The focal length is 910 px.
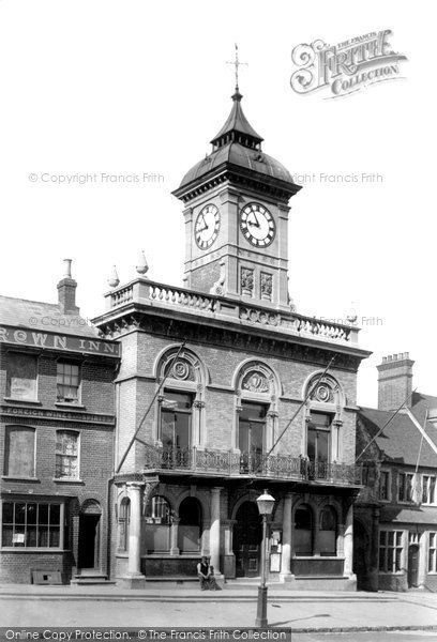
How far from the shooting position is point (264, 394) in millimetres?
32719

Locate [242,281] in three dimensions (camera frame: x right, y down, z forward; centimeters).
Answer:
(89, -145, 3359)

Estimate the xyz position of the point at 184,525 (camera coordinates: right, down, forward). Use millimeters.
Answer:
(-1114, 6773, 29891)

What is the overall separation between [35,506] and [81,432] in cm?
284

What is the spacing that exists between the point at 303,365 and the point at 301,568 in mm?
7382

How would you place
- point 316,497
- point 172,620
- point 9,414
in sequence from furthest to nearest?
1. point 316,497
2. point 9,414
3. point 172,620

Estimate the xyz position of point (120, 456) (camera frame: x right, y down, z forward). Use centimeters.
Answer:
(-322, 445, 2975)

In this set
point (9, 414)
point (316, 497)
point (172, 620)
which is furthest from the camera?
point (316, 497)

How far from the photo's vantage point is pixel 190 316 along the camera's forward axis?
3039cm

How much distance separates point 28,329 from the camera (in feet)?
93.9

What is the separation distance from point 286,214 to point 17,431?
44.7 ft

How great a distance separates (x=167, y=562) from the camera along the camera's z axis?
2897cm

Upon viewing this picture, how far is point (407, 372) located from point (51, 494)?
25.7 metres

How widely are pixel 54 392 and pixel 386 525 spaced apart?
1998 centimetres

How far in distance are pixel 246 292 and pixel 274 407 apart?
173 inches

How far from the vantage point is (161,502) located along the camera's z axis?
96.7 ft

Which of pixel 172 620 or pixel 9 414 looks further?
pixel 9 414

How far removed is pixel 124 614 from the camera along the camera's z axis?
72.4 feet

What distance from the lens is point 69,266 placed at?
32688 mm

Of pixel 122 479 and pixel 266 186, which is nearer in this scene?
pixel 122 479

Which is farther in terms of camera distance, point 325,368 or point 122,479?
point 325,368

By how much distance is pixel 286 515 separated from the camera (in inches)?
1255

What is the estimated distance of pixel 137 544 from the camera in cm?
2817
